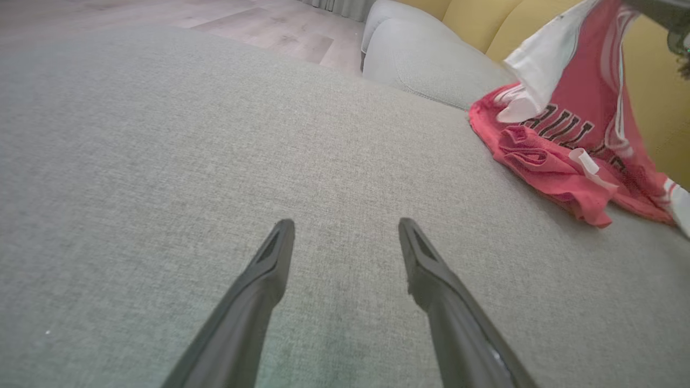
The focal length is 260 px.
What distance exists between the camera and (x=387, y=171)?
20.8 centimetres

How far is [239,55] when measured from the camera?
309mm

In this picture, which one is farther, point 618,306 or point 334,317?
point 618,306

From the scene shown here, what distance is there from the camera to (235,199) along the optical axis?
6.08 inches

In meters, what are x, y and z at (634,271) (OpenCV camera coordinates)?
(0.238, 0.054, 0.205)

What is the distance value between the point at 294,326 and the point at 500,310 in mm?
118

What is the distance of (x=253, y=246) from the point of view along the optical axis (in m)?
0.14

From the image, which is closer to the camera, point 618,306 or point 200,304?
point 200,304

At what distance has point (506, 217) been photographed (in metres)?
0.21

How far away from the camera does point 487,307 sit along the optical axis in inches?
5.92

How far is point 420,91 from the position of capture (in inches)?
22.62

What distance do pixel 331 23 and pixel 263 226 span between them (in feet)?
9.69

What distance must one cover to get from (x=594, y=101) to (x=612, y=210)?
124 mm

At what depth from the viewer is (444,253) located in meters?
0.17

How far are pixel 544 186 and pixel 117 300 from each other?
0.30 m

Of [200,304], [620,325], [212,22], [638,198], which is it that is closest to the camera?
[200,304]

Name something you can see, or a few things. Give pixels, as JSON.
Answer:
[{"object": "yellow backrest", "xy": [666, 108]}]

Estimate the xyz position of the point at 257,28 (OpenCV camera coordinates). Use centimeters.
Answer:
(-57.0, -115.9, 169.2)
